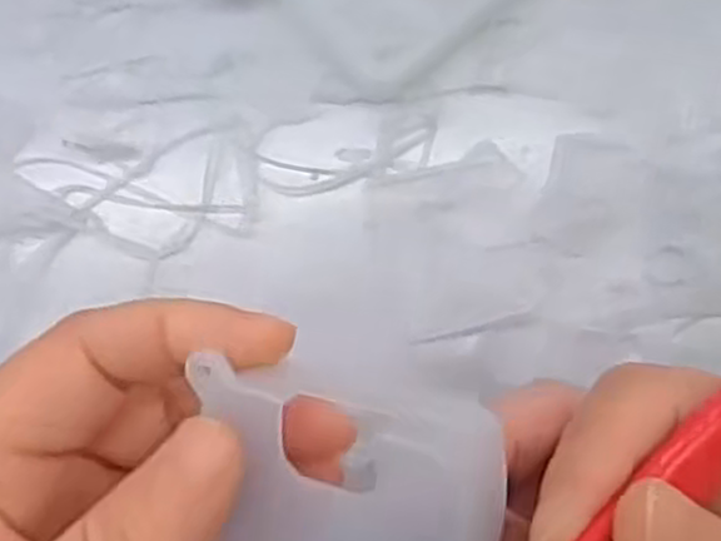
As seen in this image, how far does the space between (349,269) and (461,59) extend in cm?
7.6

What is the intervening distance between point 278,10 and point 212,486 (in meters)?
0.170

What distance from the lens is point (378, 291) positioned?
0.287 meters

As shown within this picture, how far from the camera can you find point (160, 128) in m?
0.297

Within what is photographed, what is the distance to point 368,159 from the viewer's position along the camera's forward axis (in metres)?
0.296

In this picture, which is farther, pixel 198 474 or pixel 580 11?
pixel 580 11

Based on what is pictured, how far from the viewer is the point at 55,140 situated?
29.6 cm

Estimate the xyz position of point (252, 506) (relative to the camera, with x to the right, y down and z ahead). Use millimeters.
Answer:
(-19, 42, 179)

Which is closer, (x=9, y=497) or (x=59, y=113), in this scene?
(x=9, y=497)

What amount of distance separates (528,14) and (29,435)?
0.639 feet

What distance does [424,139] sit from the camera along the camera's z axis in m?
0.295

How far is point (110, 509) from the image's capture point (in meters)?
0.173

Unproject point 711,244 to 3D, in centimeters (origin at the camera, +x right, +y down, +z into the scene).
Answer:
(10.8, -0.8, 28.4)

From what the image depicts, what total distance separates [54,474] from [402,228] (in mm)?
135

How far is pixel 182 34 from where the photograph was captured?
0.974 ft

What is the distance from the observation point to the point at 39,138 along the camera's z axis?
0.297 meters

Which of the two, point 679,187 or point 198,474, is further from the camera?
point 679,187

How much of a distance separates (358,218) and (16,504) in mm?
138

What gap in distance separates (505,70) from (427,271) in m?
0.069

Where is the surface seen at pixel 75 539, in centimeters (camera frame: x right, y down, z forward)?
(-4.8, 4.4, 17.1)

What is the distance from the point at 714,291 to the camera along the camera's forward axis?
0.926 feet
